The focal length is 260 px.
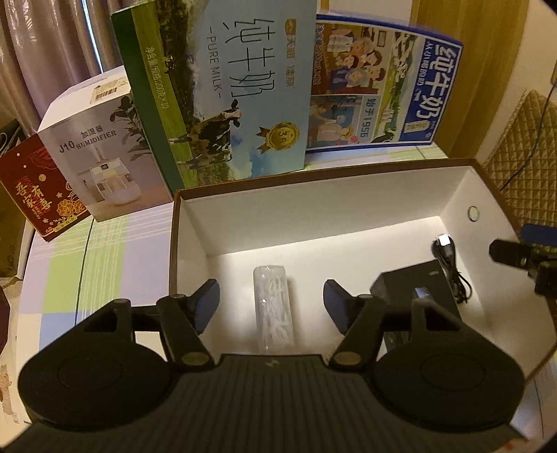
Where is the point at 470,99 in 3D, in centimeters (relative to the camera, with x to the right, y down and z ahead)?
(55.1, -34.0, 50.2)

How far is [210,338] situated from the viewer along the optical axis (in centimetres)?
24.9

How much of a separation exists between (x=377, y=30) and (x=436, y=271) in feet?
1.030

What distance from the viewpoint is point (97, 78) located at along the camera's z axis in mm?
249

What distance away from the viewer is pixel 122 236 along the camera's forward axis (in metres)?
0.328

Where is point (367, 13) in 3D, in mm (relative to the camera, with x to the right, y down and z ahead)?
(220, -483, 426)

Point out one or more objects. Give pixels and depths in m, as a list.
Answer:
- open white box (313, 205): 0.263 m

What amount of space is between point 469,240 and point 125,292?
0.453 metres

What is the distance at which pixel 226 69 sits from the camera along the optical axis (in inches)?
9.25

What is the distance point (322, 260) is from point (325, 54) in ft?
0.870

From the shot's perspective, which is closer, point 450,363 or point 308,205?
point 450,363

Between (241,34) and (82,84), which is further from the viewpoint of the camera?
(82,84)

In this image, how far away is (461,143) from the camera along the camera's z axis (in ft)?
2.123

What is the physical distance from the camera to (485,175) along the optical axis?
0.230 m

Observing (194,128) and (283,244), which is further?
(283,244)

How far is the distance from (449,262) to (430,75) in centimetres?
29.5

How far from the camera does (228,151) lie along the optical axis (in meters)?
0.327

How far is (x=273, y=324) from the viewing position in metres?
0.211
